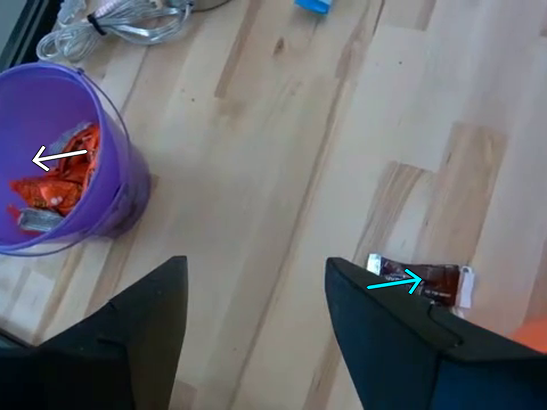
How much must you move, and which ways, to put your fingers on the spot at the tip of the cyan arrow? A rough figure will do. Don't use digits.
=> fourteen centimetres to the right, ten centimetres down and sixteen centimetres forward
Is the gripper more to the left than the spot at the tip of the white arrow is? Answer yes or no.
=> no
